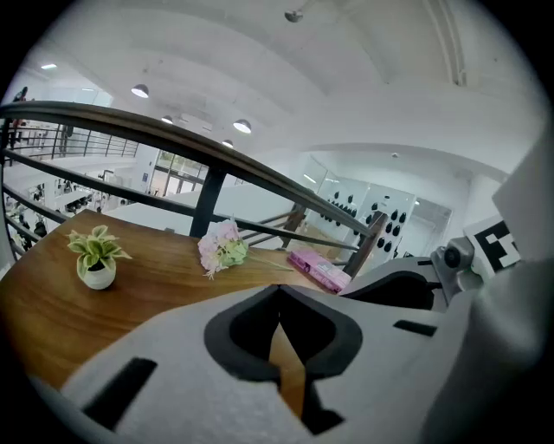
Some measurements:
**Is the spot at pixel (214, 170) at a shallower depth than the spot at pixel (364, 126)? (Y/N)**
Y.

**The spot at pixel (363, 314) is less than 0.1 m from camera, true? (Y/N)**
Y.

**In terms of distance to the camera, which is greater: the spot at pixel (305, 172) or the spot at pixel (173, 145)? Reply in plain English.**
It would be the spot at pixel (305, 172).

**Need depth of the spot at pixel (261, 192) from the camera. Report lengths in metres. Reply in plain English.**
The camera is 2.07 m from the spot at pixel (261, 192).

